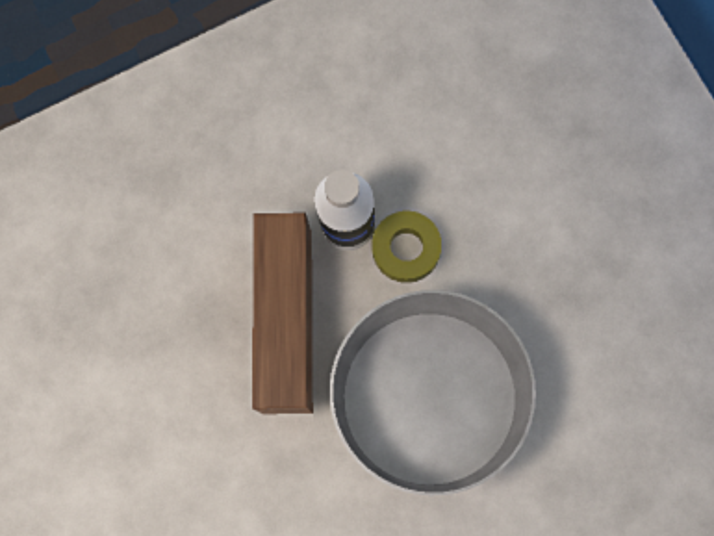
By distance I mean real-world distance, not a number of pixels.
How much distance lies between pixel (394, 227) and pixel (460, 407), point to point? approximately 18.2 cm
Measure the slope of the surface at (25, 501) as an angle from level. approximately 0 degrees
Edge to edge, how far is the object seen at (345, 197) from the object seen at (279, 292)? approximately 1.0 cm
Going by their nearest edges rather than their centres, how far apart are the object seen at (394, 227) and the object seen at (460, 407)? approximately 2.8 cm
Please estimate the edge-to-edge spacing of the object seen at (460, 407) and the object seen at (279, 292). approximately 2.1 cm
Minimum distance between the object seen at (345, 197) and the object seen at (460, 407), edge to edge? approximately 7.1 cm
